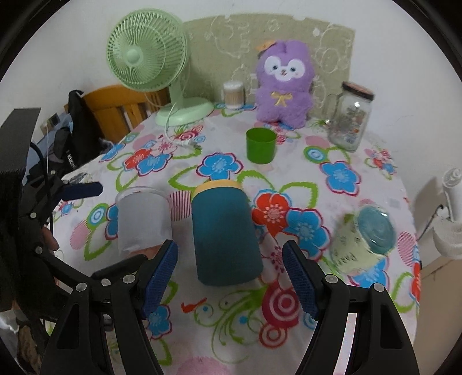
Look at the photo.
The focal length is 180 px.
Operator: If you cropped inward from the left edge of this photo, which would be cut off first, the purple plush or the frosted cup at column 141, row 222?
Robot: the frosted cup
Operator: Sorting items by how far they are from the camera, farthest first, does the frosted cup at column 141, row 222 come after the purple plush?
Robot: yes
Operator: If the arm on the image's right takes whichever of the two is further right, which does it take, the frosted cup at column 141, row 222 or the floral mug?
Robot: the floral mug
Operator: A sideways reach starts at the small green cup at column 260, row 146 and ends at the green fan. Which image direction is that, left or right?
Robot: left
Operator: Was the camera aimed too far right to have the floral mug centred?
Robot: no
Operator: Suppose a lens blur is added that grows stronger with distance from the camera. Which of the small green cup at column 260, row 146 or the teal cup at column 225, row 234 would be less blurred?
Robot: the teal cup
